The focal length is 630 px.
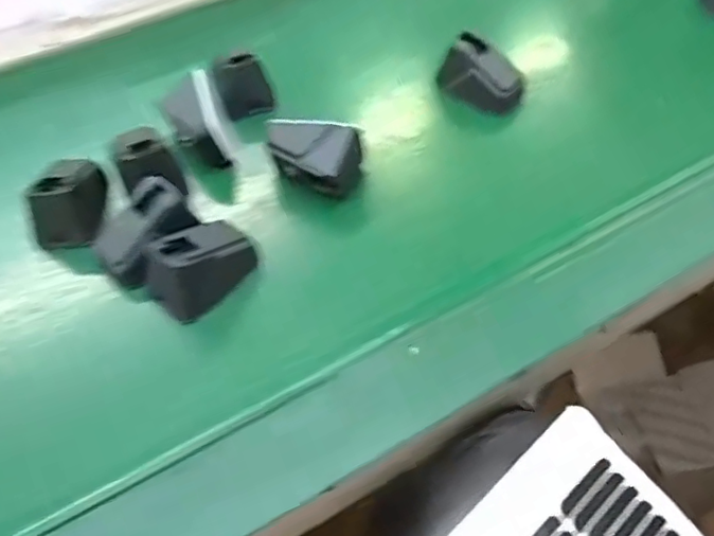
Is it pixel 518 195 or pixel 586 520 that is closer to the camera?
pixel 586 520

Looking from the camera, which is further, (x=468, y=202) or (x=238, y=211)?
(x=468, y=202)

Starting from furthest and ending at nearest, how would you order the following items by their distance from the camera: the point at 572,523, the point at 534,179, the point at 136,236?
the point at 534,179, the point at 136,236, the point at 572,523

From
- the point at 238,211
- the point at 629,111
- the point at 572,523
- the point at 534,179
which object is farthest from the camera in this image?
the point at 534,179

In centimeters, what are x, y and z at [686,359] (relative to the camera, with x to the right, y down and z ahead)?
(58.3, 16.2, 112.1)

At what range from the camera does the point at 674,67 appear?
1054mm

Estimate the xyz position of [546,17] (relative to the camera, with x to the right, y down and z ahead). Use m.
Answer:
(0.344, -0.455, 1.153)

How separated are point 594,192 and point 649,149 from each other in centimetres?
12.8

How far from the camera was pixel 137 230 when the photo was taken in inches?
15.60

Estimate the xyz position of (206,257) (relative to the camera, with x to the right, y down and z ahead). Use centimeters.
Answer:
(-9.2, -0.6, 38.6)

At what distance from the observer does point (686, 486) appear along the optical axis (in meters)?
0.98

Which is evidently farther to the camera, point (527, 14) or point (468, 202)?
point (468, 202)

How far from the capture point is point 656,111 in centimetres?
110.7

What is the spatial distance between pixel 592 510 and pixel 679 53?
95.8cm

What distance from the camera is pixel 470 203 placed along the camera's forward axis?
52.51 inches

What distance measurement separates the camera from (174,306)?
15.13 inches

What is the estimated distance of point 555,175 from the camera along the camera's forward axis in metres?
1.26

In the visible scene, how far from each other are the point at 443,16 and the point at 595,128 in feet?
1.18

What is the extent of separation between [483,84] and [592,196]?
83.5 cm

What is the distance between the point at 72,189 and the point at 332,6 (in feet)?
3.03

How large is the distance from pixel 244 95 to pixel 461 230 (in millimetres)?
901

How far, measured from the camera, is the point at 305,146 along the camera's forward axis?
434 mm

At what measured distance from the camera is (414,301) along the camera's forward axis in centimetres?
123.6
